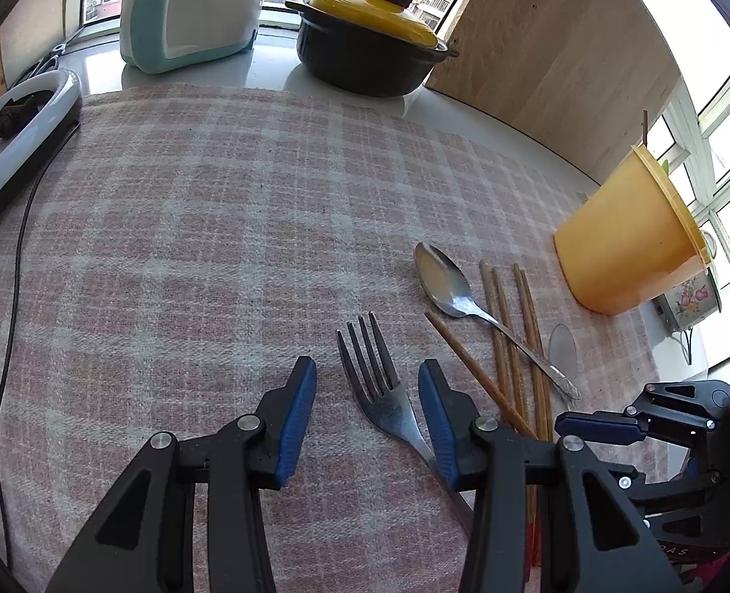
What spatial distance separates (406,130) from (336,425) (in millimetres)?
249

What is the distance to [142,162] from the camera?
136 mm

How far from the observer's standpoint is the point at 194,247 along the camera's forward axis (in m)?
0.13

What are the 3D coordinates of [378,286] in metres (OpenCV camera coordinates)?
(0.007, -0.005, 0.159)

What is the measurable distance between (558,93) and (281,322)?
542 millimetres

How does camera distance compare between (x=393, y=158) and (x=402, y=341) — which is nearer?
(x=402, y=341)

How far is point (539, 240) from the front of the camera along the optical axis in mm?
249

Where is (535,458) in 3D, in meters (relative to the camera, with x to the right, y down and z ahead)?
(0.047, 0.045, 0.064)

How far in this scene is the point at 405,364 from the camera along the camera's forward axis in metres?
0.14

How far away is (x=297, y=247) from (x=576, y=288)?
244 mm

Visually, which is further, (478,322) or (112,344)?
(478,322)

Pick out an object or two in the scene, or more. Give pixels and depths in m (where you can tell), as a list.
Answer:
- steel fork (392, 406): 0.131 m
- teal appliance (187, 25)
- orange container (627, 245)
- yellow lid (373, 15)
- wooden board (558, 69): 0.296 m
- checked cloth (192, 225): 0.134 m

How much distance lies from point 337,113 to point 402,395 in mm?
222

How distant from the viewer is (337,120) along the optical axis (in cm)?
21.6

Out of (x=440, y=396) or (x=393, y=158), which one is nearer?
(x=440, y=396)

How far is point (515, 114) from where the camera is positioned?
38.1 centimetres

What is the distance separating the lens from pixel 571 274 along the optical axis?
0.23m

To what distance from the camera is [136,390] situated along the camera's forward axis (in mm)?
94
